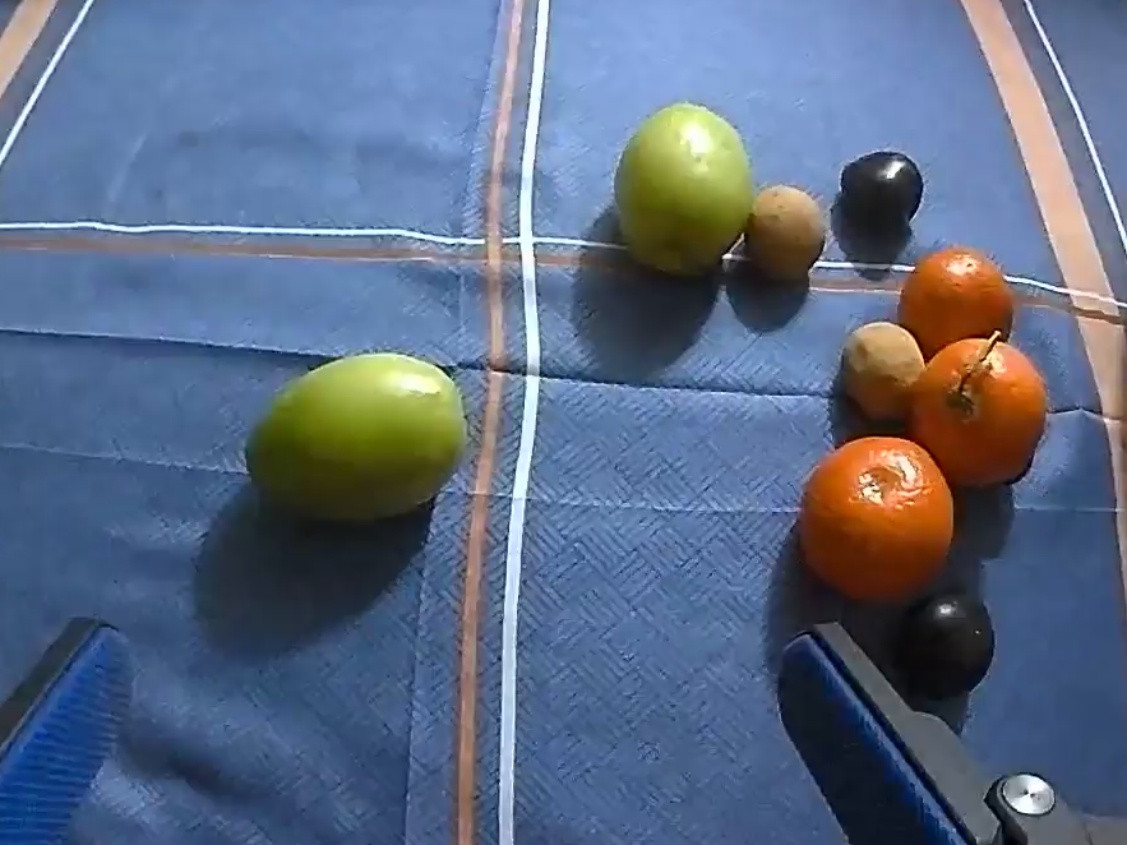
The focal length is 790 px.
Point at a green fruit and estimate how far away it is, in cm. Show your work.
Location: (360, 438)
Edge pixels: (250, 437), (465, 437)
Span in the image = 465 - 250 = 215 px
Actual span: about 5.0 cm
Distance from the camera = focal length * actual span / span in the image = 790 * 5.0 / 215 = 18.4 cm
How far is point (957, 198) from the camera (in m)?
0.222
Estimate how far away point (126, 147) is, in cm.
25.2
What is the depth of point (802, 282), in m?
0.213
